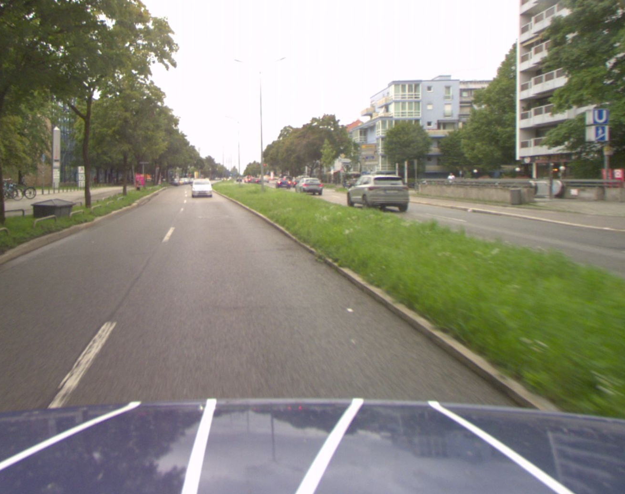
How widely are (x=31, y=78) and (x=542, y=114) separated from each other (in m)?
44.1

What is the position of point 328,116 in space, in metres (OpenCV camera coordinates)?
(2.23, -22.94, 76.41)

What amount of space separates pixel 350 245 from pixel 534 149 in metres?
42.7

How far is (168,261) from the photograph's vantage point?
327 inches

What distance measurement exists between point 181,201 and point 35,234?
19091mm

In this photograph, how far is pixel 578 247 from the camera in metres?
10.6

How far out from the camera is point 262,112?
31606 mm

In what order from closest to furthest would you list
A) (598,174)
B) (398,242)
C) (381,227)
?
(398,242), (381,227), (598,174)

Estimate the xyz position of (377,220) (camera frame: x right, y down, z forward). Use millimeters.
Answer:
(1393, -664, 10898)

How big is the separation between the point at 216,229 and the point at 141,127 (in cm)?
1782

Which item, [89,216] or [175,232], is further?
[89,216]

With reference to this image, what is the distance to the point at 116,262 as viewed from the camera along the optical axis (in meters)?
8.28

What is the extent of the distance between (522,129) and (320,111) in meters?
36.9

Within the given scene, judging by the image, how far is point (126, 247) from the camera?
393 inches

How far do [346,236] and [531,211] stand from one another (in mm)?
13238

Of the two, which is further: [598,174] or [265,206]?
[598,174]

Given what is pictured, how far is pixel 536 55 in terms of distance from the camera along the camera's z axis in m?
43.2

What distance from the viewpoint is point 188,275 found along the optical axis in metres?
7.10

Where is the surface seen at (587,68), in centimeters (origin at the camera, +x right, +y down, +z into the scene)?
(1375, -942, 2519)

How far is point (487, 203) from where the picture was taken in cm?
2280

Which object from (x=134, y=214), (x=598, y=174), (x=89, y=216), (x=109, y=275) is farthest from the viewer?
(x=598, y=174)

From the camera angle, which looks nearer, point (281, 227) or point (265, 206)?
point (281, 227)

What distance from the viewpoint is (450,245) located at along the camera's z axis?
26.4ft
